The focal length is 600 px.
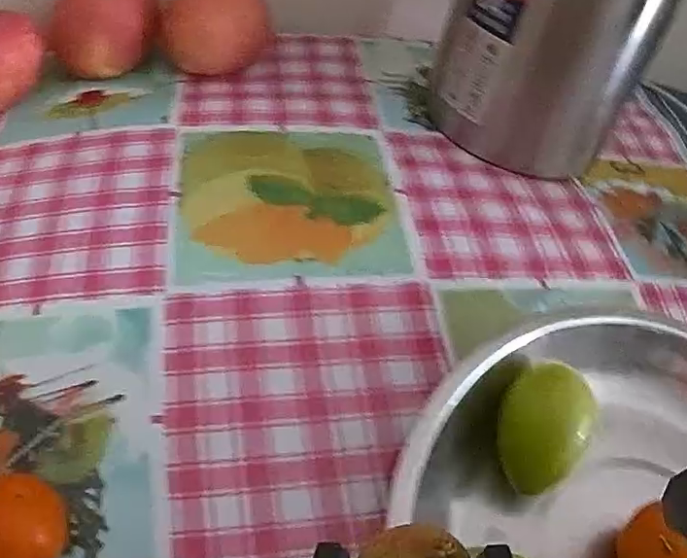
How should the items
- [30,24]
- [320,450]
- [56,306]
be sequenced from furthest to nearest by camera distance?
[30,24] > [56,306] > [320,450]

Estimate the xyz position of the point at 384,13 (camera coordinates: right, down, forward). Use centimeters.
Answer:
(2.7, -21.2, 43.8)

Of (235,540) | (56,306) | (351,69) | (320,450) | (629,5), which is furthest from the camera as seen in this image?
(351,69)

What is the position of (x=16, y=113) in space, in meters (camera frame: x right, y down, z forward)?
(-0.217, -0.120, 0.346)

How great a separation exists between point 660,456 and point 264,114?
29.0 centimetres

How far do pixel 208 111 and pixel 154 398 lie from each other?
0.194m

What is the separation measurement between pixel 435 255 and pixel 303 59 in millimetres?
200

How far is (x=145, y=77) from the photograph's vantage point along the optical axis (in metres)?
0.380

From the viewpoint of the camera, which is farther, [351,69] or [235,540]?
[351,69]

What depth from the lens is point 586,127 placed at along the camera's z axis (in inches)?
13.16

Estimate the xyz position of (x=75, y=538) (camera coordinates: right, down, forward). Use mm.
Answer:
(-101, 89, 189)

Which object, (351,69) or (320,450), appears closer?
(320,450)

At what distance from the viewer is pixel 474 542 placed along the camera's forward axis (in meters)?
0.204

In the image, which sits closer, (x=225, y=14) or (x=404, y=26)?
(x=225, y=14)

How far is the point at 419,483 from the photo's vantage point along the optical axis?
187mm

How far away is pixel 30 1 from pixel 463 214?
1.141 ft

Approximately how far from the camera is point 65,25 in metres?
0.338

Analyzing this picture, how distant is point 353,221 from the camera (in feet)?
0.989

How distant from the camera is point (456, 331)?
0.884 feet

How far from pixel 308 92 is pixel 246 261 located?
0.512 feet

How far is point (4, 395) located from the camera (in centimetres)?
22.1

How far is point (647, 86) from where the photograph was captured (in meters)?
0.481

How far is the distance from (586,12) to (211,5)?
22.0cm
